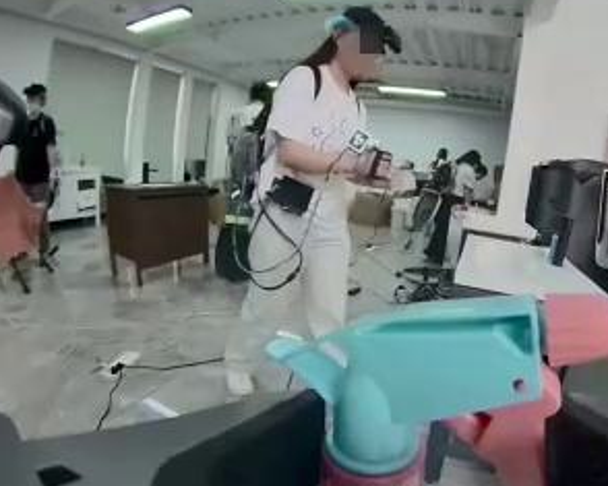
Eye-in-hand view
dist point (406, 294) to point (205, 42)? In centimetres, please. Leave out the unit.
516
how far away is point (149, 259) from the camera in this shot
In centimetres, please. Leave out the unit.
290
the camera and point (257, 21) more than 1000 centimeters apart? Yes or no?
No
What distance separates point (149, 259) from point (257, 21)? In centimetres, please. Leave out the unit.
370
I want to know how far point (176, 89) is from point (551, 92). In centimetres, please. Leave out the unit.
687
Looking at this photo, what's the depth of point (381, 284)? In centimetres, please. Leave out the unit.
312
